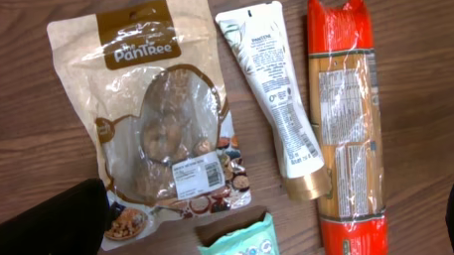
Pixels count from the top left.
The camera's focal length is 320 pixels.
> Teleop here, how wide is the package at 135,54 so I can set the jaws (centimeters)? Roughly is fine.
I'd say 13 centimeters.
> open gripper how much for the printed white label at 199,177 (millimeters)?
Around 47 millimeters, I'd say.
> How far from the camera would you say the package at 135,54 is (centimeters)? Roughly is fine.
Roughly 31 centimeters from the viewpoint.
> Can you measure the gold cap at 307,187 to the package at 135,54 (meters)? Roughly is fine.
Close to 0.21 meters.
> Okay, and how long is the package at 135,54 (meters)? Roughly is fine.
It comes to about 0.22 meters.
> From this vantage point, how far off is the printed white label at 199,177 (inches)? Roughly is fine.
13 inches.
